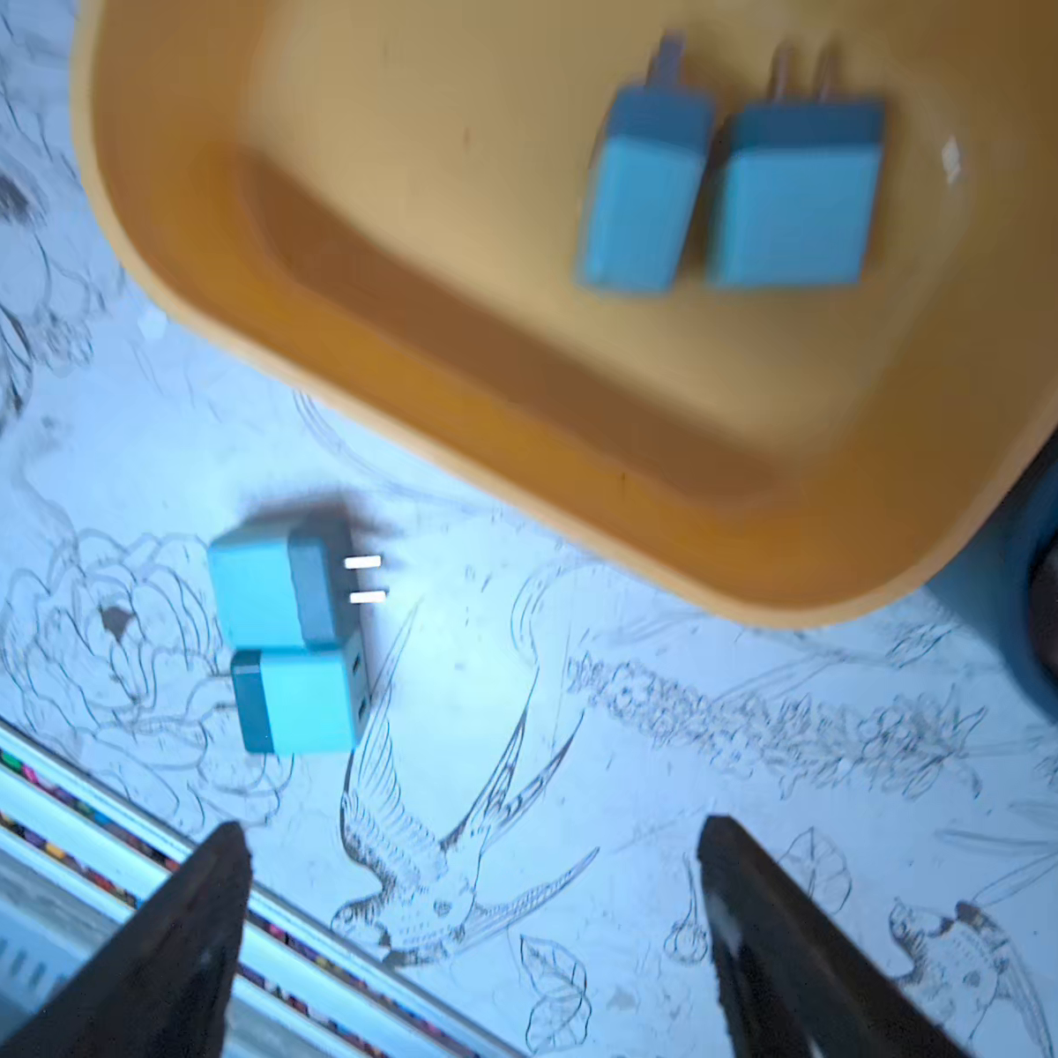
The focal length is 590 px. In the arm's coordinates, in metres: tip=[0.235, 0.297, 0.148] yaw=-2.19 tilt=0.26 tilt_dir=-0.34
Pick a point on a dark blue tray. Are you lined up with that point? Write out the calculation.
Dark blue tray: at (999, 622)
Going straight down, the gripper lands at: (508, 578)
Error right in the picture: about 0.129 m
Error up in the picture: about 0.013 m, ignoring height (the point only appears below the landing spot because of the viewpoint)
Picture right, in the arm's axes = (cos(yaw), sin(yaw)) = (cos(-2.19), sin(-2.19)) = (-0.580, -0.814)
Picture up, in the arm's axes = (-sin(yaw), cos(yaw)) = (0.814, -0.580)
Move = error right * picture right + error up * picture up = 0.129 * (-0.580, -0.814) + 0.013 * (0.814, -0.580) = (-0.064, -0.113) m
Target = tip + move = (0.235, 0.297) + (-0.064, -0.113) = (0.171, 0.184) m
Length of the move = sqrt((-0.064)^2 + (-0.113)^2) = 0.130 m
Lined up (within 0.02 m)? 0.130 >= 0.02, so no
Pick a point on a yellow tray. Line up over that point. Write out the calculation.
Yellow tray: at (469, 274)
Going straight down, the gripper lands at: (508, 578)
Error right in the picture: about -0.016 m
Error up in the picture: about 0.103 m
Picture right, in the arm's axes = (cos(yaw), sin(yaw)) = (cos(-2.19), sin(-2.19)) = (-0.580, -0.814)
Picture up, in the arm's axes = (-sin(yaw), cos(yaw)) = (0.814, -0.580)
Move = error right * picture right + error up * picture up = -0.016 * (-0.580, -0.814) + 0.103 * (0.814, -0.580) = (0.093, -0.047) m
Target = tip + move = (0.235, 0.297) + (0.093, -0.047) = (0.328, 0.250) m
Length of the move = sqrt(0.093^2 + (-0.047)^2) = 0.104 m
Already lined up (within 0.02 m)? 0.104 >= 0.02, so no
